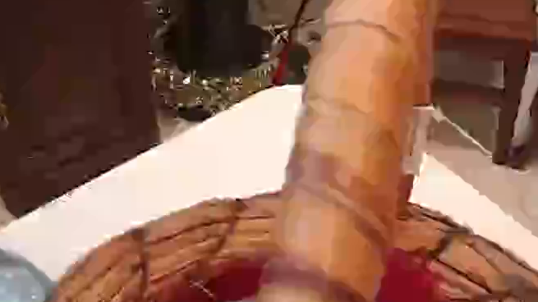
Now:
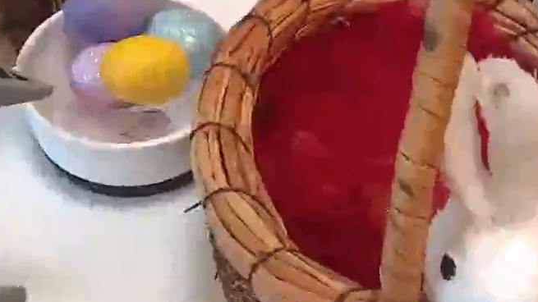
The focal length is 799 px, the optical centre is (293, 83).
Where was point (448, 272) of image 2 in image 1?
out of view
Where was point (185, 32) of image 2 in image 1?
out of view
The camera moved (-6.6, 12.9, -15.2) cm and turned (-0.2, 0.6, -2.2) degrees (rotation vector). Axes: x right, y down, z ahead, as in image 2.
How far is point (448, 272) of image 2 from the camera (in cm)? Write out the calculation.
Match in image 1: out of view, so can't triangulate
Depth by eye ≈ 28.4 cm
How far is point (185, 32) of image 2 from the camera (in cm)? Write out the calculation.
Match in image 1: out of view, so can't triangulate
Depth by eye ≈ 49.8 cm
